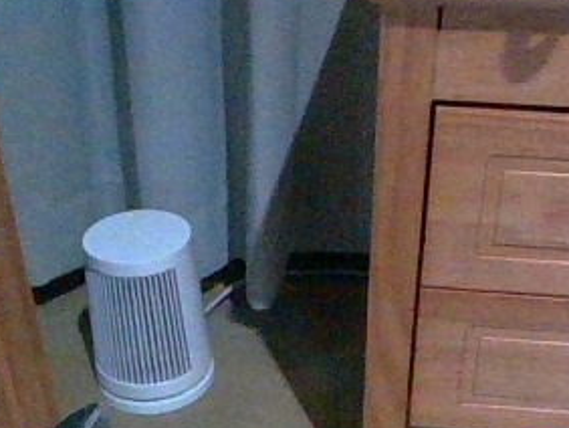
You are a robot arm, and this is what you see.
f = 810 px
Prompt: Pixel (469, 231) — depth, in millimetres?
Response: about 585 millimetres

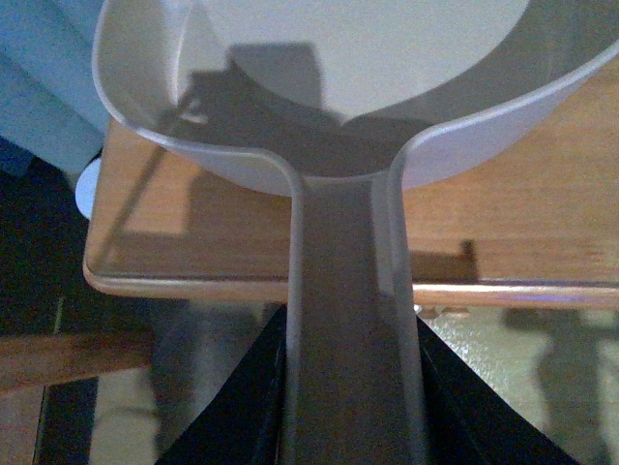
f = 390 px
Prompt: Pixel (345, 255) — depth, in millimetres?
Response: about 95 millimetres

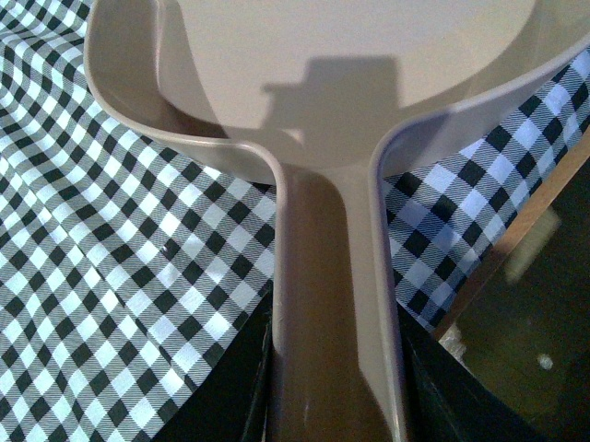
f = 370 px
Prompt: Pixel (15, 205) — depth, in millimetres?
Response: about 245 millimetres

